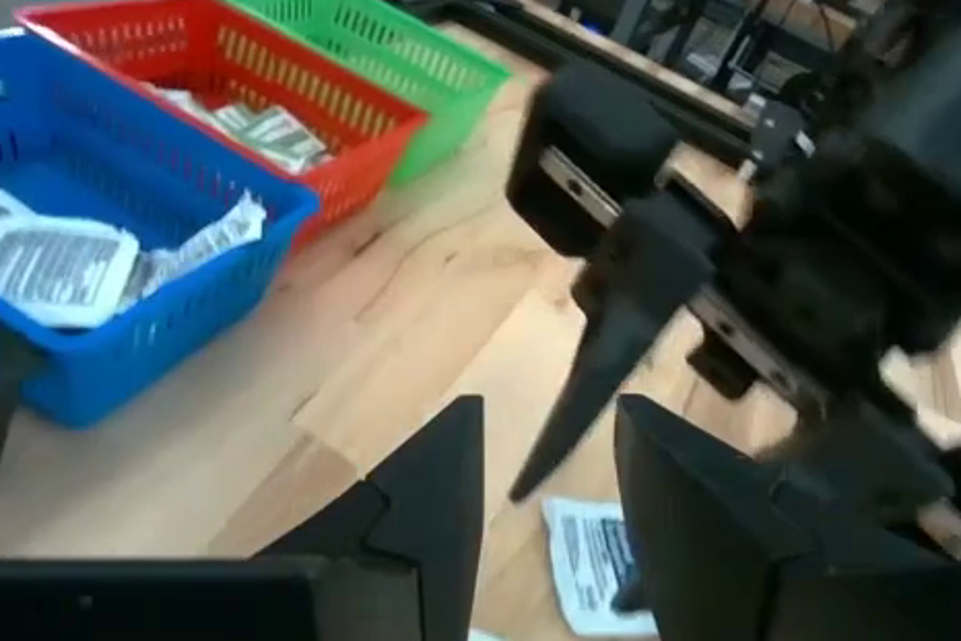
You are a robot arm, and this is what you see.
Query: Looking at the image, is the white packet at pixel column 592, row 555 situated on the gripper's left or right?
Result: right
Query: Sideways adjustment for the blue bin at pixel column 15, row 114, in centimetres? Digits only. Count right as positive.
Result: -21.3
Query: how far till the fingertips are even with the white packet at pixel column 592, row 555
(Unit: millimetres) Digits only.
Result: 105
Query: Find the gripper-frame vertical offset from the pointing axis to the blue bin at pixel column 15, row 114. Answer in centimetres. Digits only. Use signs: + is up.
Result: 3.9
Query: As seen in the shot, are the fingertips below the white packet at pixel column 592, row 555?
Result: no
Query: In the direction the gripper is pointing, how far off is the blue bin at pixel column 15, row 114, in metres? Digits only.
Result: 0.194
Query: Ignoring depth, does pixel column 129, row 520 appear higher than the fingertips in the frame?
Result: no
